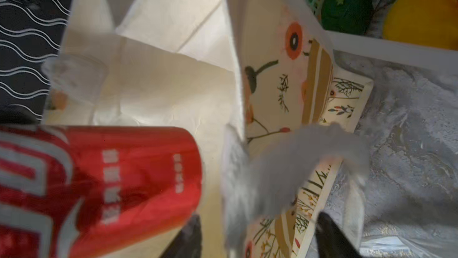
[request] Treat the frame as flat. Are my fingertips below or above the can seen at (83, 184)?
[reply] Below
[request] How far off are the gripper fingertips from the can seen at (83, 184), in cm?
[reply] Around 8.0 centimeters
